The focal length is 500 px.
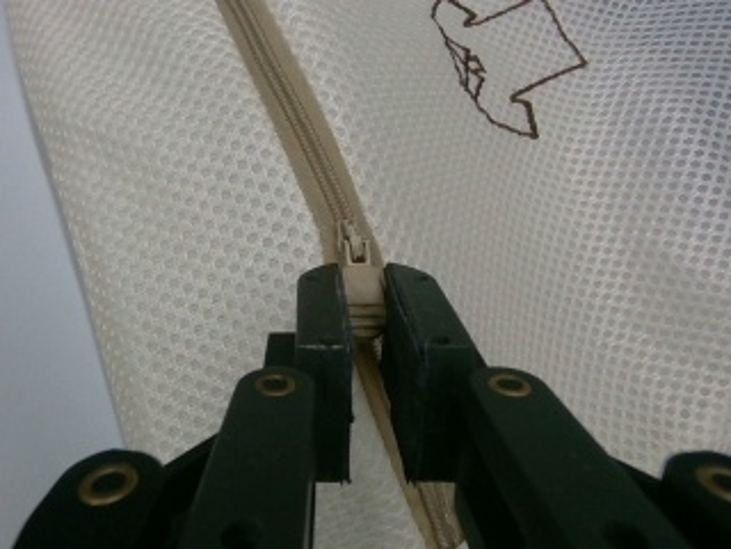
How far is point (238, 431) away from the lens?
0.189ft

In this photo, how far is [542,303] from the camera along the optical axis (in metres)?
0.158

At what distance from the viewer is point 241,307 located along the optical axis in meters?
0.100

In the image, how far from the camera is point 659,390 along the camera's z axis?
15.1 centimetres

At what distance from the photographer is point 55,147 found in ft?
0.458

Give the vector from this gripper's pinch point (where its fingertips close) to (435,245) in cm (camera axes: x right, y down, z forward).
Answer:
(2.0, -1.4, 2.2)

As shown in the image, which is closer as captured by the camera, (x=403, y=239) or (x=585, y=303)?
(x=403, y=239)

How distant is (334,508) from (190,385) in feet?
0.126

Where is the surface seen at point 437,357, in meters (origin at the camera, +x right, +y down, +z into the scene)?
(0.010, 0.012, 0.074)

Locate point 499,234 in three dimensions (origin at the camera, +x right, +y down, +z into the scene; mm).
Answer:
(43, -13, 168)

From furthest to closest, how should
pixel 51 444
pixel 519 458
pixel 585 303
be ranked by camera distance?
pixel 585 303, pixel 51 444, pixel 519 458

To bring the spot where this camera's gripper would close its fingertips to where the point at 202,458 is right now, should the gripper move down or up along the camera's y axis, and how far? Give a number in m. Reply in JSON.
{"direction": "down", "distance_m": 0.017}

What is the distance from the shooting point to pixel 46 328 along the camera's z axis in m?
0.131

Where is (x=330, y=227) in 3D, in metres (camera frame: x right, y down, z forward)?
(-0.008, -0.010, 0.106)

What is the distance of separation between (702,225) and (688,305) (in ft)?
0.090

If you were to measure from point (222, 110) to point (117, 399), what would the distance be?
3.21 inches

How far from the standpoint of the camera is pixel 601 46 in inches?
7.84

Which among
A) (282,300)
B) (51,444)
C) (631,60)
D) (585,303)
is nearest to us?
(282,300)

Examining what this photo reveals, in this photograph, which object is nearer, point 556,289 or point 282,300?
point 282,300

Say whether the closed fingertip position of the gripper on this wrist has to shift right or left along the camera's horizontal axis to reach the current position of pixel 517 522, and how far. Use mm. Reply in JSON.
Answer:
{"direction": "right", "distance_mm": 18}

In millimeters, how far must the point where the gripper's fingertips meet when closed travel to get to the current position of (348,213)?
20

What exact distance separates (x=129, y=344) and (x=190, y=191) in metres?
0.043

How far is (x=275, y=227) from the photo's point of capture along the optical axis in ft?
0.342

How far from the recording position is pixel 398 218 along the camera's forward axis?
12.3cm

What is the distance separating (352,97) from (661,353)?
0.120 meters

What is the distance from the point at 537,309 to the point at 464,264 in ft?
0.099
